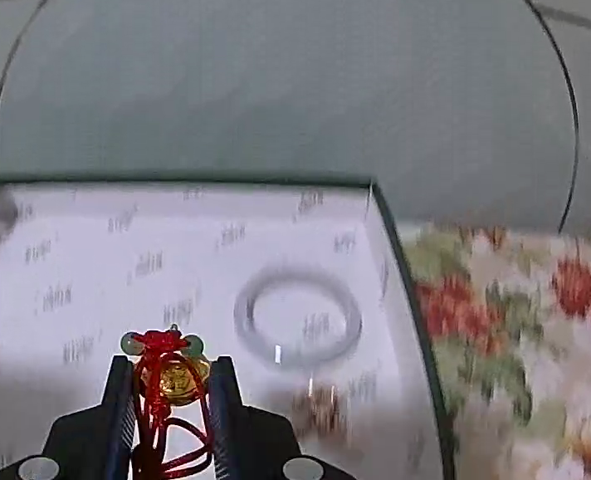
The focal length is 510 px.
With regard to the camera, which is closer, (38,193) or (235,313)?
(235,313)

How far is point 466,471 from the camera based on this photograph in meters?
0.224

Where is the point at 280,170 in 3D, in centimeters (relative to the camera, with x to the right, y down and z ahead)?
(-1.1, -5.2, 38.3)

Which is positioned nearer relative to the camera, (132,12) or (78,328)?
(78,328)

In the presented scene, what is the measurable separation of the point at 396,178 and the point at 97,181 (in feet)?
0.728

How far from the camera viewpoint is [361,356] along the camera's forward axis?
268 millimetres

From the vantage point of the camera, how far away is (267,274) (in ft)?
1.007

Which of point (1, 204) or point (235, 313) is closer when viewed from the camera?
point (235, 313)

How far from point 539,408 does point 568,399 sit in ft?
0.077

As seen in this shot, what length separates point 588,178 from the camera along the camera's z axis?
15.63 inches

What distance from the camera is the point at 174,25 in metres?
0.307

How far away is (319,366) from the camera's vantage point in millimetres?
260

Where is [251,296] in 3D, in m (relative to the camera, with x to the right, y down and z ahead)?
(-0.025, 0.032, 0.291)

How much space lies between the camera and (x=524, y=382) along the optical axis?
0.267 meters

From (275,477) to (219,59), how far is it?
0.297m

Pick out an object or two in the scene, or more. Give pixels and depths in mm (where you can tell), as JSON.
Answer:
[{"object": "floral tabletop", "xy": [589, 376], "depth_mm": 273}, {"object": "red-cord charm", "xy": [172, 376]}]

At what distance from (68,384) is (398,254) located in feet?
0.629

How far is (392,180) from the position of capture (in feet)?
1.293
